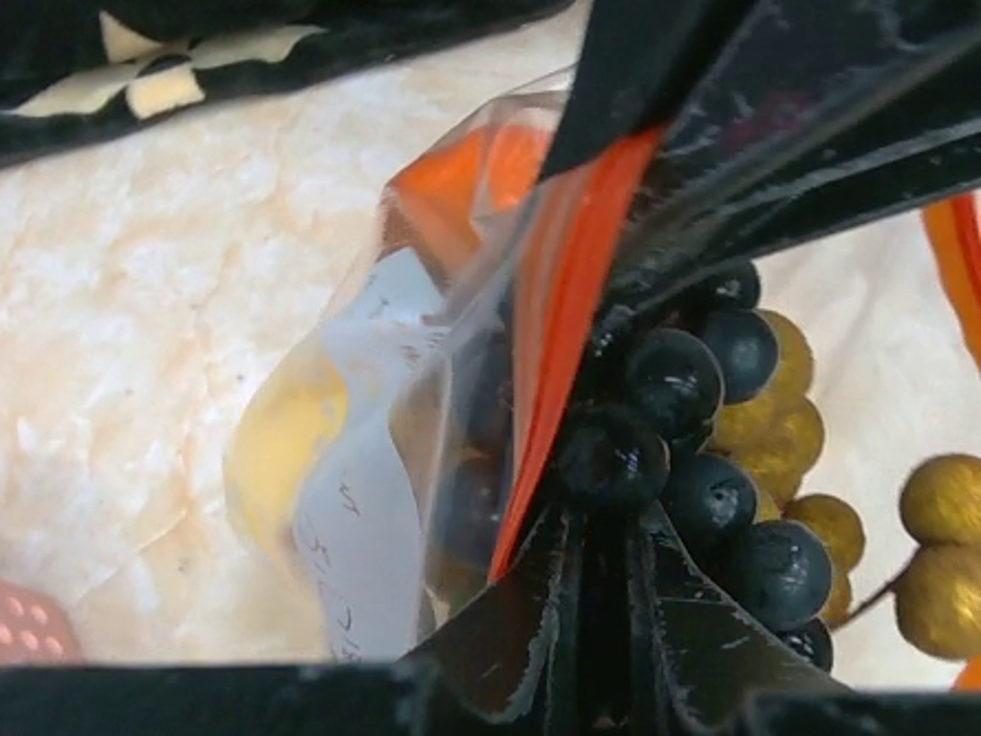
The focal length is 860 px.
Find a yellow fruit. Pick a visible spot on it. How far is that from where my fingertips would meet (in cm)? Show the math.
Where the fingertips would meet: pixel (609, 519), depth ≈ 14.9 cm
Yellow fruit: pixel (957, 501), depth ≈ 15.8 cm
Forward = object depth - fingertip depth = 15.8 - 14.9 = 0.9 cm
Right of the fingertips ≈ 6.4 cm
Down from the fingertips ≈ -0.2 cm
Distance = √(forward² + right² + down²) = √(0.9² + 6.4² + (-0.2)²) = 6.5 cm
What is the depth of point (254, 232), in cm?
42.2
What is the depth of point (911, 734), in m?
0.033
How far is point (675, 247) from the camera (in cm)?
11.0
